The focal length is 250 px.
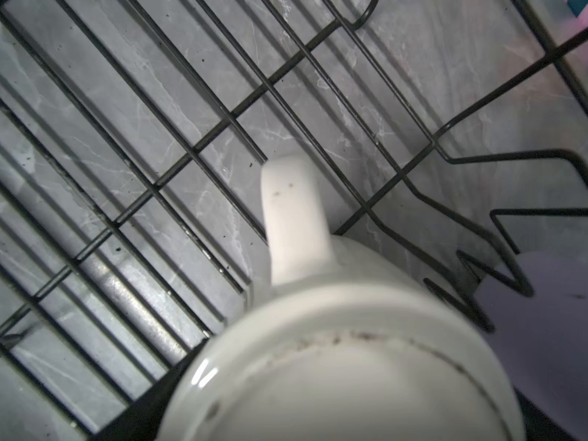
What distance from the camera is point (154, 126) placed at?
14.8 centimetres

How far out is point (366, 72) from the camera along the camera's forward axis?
0.461 ft

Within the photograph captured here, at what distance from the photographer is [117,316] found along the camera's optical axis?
0.15 m

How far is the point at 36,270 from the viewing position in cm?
15.6

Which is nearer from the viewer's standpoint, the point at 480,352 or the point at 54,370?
the point at 480,352

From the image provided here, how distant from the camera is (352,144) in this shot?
0.471 feet

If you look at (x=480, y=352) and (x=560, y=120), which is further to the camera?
(x=560, y=120)

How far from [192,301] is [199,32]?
0.466 ft

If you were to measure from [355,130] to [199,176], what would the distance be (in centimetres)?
9.4

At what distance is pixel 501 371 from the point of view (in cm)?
6.7

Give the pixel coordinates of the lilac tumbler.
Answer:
(571, 343)

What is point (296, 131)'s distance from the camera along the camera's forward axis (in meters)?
0.14

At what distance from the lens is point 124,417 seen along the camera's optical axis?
0.07m

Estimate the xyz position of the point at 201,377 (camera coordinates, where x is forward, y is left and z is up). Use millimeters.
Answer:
(51, 17, -28)

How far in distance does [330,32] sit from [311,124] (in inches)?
2.00

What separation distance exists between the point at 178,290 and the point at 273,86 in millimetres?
123

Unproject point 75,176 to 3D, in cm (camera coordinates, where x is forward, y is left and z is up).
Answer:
(15.2, 11.6, 2.2)
